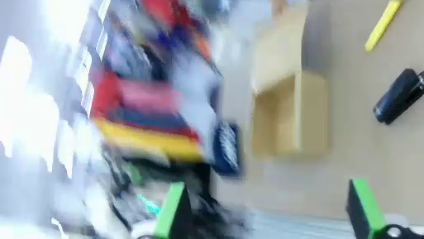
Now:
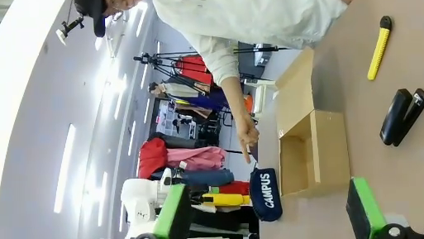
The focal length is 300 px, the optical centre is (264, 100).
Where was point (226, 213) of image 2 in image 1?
[177, 161]
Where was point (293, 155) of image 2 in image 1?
[265, 113]
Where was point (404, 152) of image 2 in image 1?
[396, 133]
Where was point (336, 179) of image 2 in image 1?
[315, 148]
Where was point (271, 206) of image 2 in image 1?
[233, 164]
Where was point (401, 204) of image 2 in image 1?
[384, 185]
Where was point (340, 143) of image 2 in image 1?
[323, 110]
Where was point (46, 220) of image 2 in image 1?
out of view
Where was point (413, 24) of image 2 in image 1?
out of view
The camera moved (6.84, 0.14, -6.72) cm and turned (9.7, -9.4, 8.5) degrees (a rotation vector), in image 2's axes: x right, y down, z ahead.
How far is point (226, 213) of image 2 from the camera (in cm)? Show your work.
In image 1: (177, 161)
Lens distortion: too large to triangulate
Estimated depth ≈ 214.5 cm
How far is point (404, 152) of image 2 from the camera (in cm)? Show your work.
In image 1: (396, 133)
Lens distortion: too large to triangulate
Estimated depth ≈ 51.5 cm
